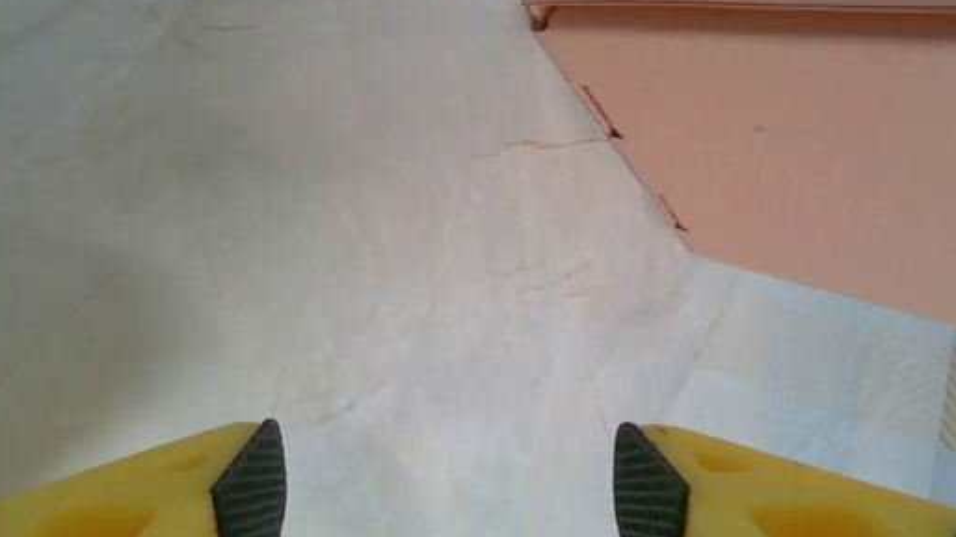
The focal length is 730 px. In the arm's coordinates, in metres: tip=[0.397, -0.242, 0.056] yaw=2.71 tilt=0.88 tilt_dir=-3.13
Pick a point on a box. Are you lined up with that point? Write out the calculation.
Box: at (828, 110)
Going straight down, the gripper lands at: (284, 388)
Error right in the picture ≈ 0.065 m
Error up in the picture ≈ 0.044 m
Picture right, in the arm's axes = (cos(yaw), sin(yaw)) = (cos(2.71), sin(2.71)) = (-0.908, 0.418)
Picture up, in the arm's axes = (-sin(yaw), cos(yaw)) = (-0.418, -0.908)
Move = error right × picture right + error up × picture up = 0.065 × (-0.908, 0.418) + 0.044 × (-0.418, -0.908) = (-0.077, -0.013) m
New position = tip + move = (0.397, -0.242) + (-0.077, -0.013) = (0.320, -0.255) m
Distance to move = √((-0.077)² + (-0.013)²) = 0.078 m
Lined up (within 0.02 m)? 0.078 ≥ 0.02, so no
